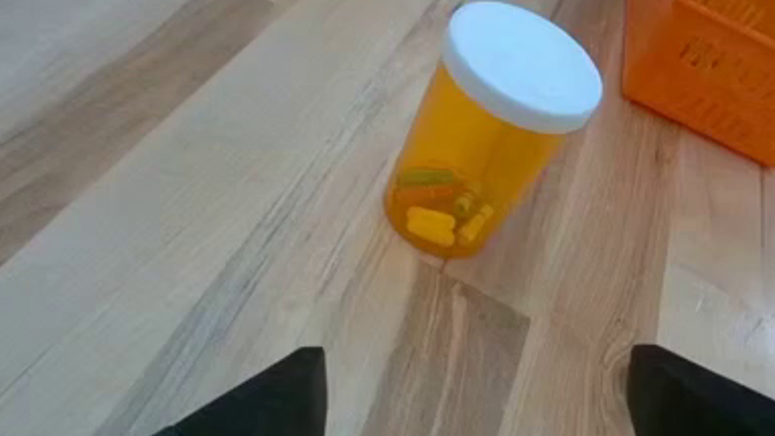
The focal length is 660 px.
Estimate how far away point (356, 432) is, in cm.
16.7
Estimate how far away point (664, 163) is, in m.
0.292
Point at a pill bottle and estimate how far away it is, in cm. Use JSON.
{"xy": [512, 94], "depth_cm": 16.1}
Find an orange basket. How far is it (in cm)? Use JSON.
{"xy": [773, 96], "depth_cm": 28.0}
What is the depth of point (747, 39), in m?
0.263
